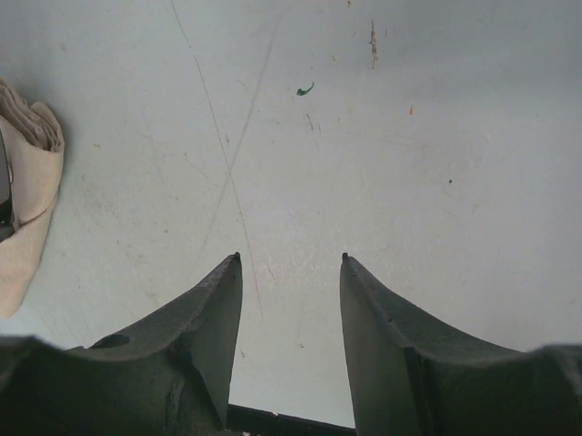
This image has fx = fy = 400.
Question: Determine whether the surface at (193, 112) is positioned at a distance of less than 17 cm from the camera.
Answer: no

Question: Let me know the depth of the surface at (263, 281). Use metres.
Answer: 0.294 m

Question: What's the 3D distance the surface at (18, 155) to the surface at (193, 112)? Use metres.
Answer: 0.161 m

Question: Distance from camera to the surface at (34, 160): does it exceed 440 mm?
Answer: no

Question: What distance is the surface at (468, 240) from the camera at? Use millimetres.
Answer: 222 mm

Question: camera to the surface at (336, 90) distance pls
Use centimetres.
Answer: 22.6 cm

